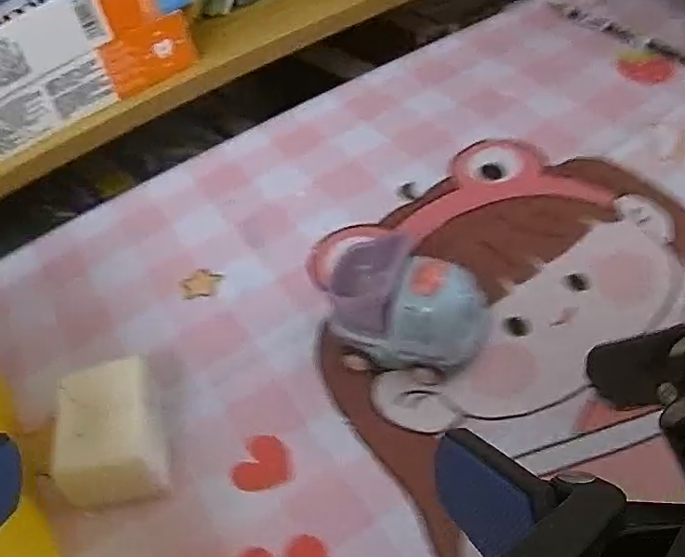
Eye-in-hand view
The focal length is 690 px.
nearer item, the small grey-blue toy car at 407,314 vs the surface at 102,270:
the small grey-blue toy car at 407,314
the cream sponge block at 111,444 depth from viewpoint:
25cm
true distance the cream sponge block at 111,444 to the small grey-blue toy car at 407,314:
12cm
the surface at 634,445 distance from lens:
24cm
